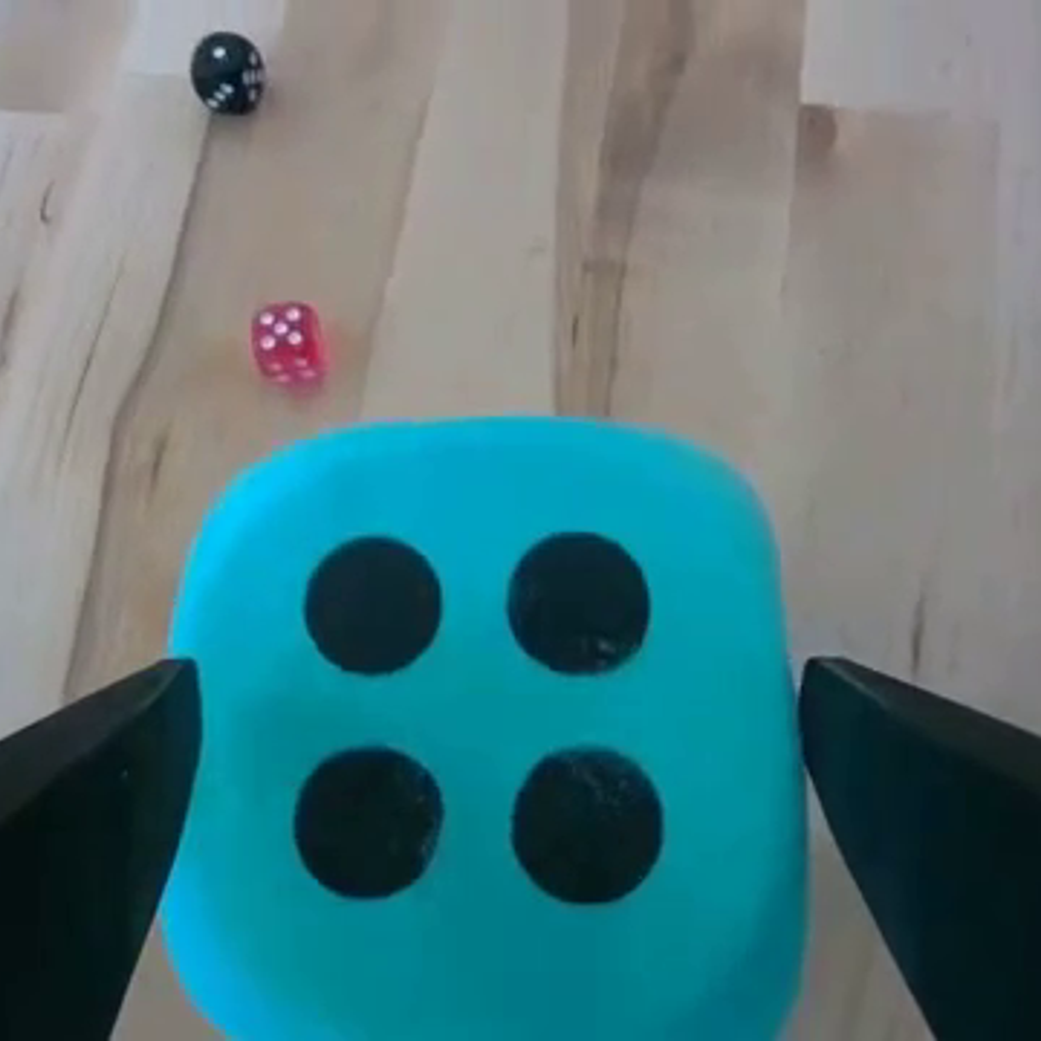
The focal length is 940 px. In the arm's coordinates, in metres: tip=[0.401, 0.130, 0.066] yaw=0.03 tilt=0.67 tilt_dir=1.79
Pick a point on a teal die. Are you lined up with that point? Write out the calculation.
Teal die: at (490, 863)
Spot straight below the gripper: (505, 693)
Error right in the image ≈ -0.002 m
Error up in the image ≈ -0.019 m
Image right, in the arm's axes = (cos(yaw), sin(yaw)) = (cos(0.03), sin(0.03)) = (1.000, 0.030)
Image up, in the arm's axes = (-sin(yaw), cos(yaw)) = (-0.030, 1.000)
Move = error right * image right + error up * image up = -0.002 * (1.000, 0.030) + (-0.019) * (-0.030, 1.000) = (-0.001, -0.019) m
Goal = tip + move = (0.401, 0.130) + (-0.001, -0.019) = (0.400, 0.111) m
Distance to move = sqrt((-0.001)^2 + (-0.019)^2) = 0.019 m
Lined up (within 0.02 m)? 0.019 < 0.02, so yes
